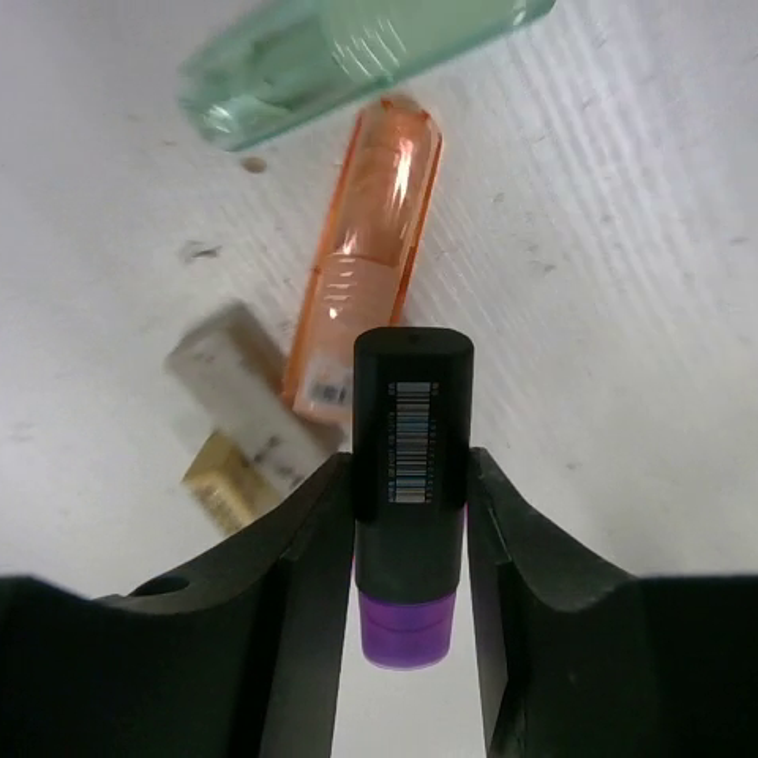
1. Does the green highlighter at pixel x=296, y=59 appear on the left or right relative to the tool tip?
Left
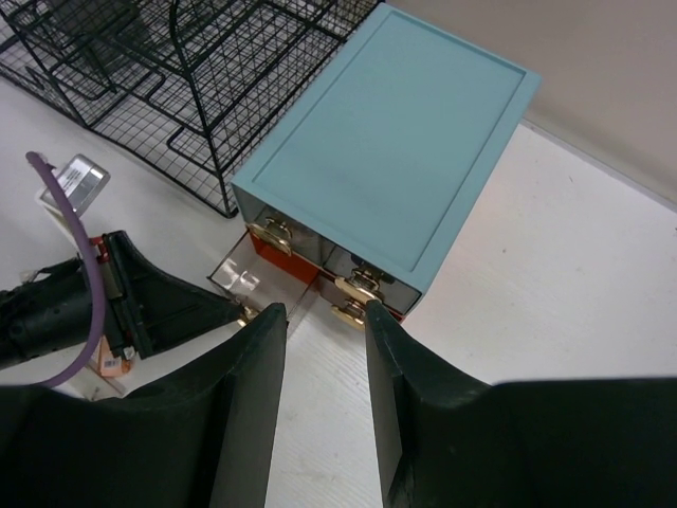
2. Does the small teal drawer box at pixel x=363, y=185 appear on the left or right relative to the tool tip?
Right
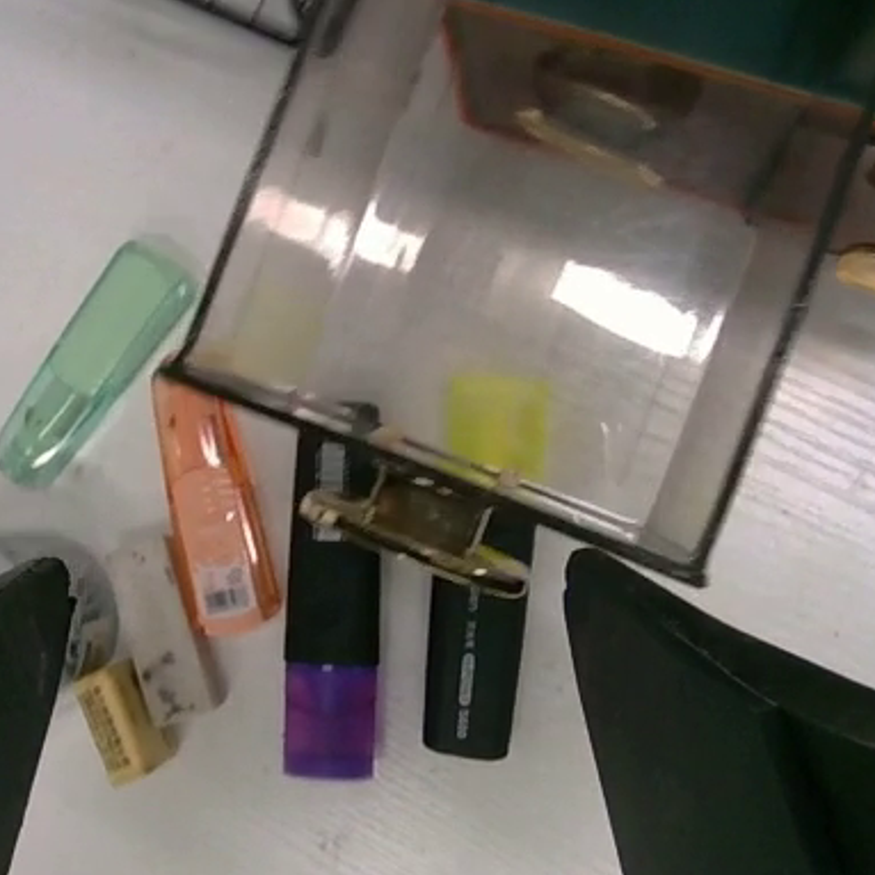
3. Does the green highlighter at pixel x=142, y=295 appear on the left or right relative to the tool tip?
Left
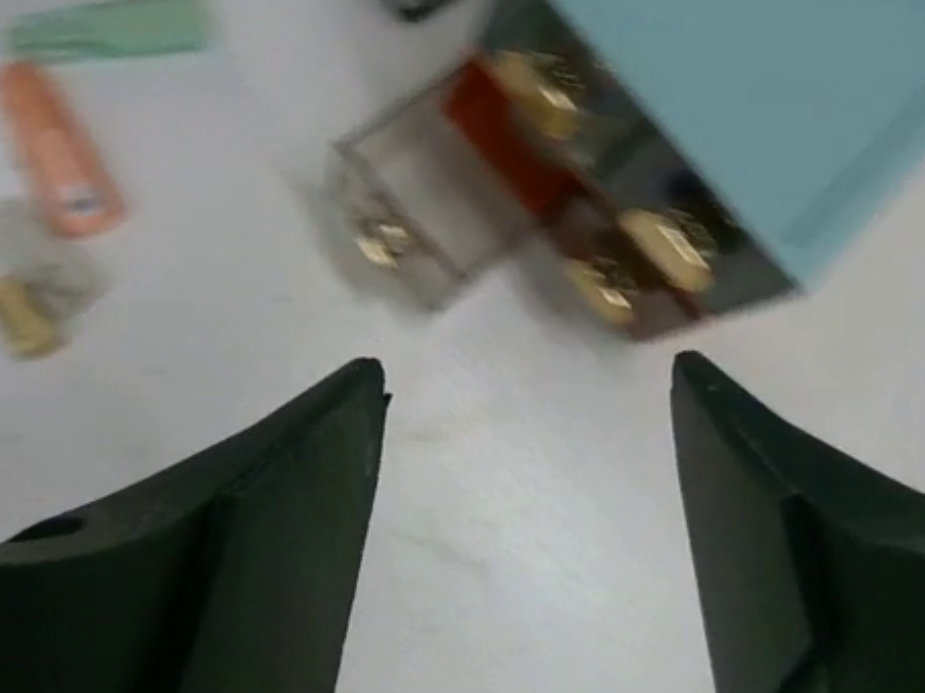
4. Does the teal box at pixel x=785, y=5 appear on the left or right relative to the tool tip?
Right
